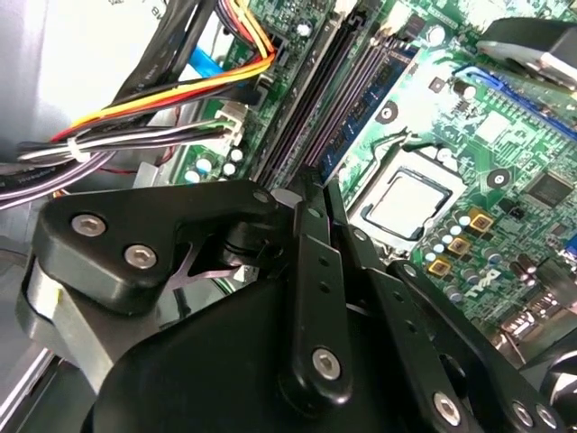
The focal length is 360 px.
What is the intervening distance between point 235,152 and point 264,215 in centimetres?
7.5

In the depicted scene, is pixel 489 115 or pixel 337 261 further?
pixel 489 115

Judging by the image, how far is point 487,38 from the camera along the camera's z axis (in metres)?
0.130

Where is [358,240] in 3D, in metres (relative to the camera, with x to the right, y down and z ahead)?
(0.025, 0.010, 0.128)

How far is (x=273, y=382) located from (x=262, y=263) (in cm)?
5.3

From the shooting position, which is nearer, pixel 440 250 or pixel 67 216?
pixel 67 216

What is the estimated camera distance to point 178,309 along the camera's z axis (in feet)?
0.860

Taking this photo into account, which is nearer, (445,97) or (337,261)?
(337,261)

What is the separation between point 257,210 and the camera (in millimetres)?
110

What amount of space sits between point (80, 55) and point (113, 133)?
0.086m

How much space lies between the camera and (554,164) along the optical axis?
0.189 metres

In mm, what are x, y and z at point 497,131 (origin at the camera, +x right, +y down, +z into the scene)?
(107, -42, 180)

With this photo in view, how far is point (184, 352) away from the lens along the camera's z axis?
0.208ft

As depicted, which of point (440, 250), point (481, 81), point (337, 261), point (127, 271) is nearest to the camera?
point (127, 271)

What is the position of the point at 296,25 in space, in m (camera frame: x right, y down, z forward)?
(0.004, -0.081, 0.153)

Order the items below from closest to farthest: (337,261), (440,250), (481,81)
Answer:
(337,261) < (481,81) < (440,250)

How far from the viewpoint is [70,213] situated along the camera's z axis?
0.075 meters

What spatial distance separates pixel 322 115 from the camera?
0.570 feet

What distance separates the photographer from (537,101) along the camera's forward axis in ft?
0.472

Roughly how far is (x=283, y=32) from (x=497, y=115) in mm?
112

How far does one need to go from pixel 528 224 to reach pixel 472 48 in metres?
0.111

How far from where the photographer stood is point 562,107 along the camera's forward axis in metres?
0.126

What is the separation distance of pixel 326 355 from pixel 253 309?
0.020 m
